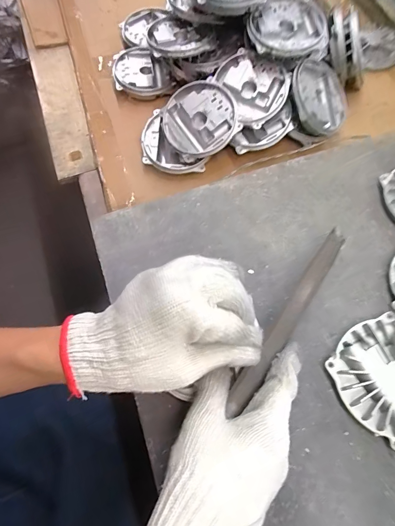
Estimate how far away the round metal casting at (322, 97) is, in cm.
51.1
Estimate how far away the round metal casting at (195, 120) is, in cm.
50.3
